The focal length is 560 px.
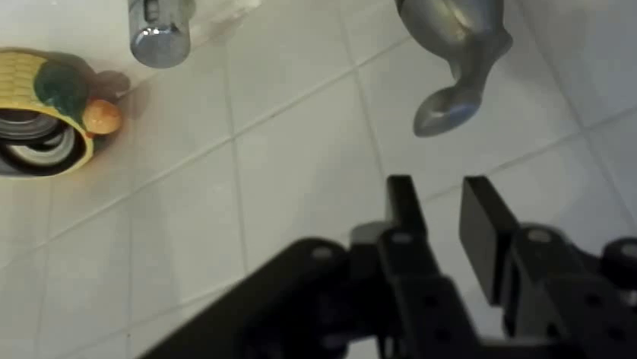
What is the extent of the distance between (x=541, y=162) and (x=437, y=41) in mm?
86

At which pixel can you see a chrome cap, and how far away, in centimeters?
(160, 21), 40.0 centimeters

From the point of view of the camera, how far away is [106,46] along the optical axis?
483mm

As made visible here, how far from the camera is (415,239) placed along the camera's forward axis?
127 mm

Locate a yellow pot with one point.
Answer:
[5,112]

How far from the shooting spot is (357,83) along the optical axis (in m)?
0.380

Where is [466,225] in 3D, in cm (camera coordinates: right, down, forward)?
(4.5, 1.4, 16.9)

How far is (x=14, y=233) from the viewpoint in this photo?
1.835 feet

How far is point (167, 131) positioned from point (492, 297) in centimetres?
38.7

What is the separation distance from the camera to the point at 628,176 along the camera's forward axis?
0.852 feet

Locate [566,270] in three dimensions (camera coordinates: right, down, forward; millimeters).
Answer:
(49, 18, 109)

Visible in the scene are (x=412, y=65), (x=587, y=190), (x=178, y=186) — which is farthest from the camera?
(x=178, y=186)

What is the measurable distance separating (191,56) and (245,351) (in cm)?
43.8

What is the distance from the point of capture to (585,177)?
0.889ft

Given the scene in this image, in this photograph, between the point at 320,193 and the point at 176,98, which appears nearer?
the point at 320,193

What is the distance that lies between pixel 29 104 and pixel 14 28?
70 millimetres

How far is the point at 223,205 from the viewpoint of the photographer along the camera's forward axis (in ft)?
1.363

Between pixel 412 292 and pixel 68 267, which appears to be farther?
pixel 68 267

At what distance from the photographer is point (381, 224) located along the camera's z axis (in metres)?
0.146
